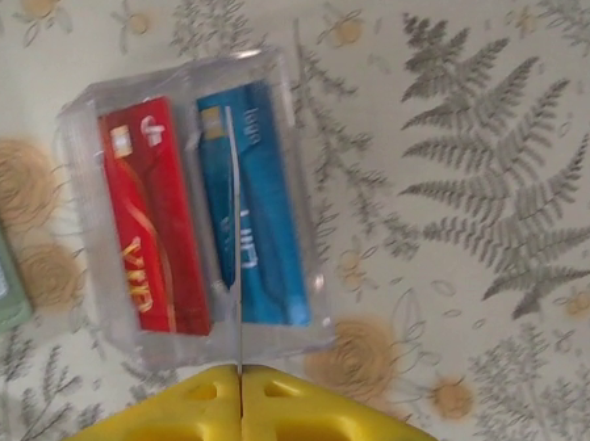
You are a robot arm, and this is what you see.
Suppose a bug flipped the camera feed horizontally. Would the blue credit card at 275,299 then show up to the right or left of the red card at 143,168?
Left

Should the operator aim the camera further left or right to push the red card at 143,168 out of the frame sooner?
Right

